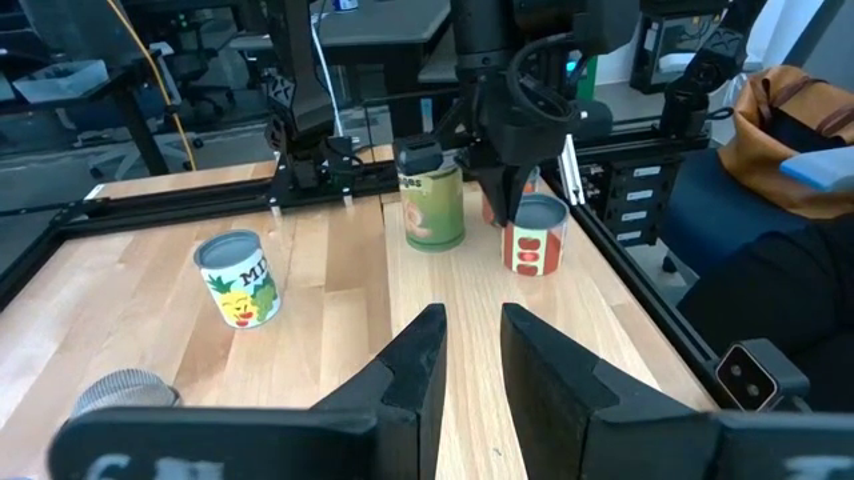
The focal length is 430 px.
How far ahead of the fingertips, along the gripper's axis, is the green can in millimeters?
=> 321 mm
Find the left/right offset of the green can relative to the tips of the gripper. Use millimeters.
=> Left: 11 mm
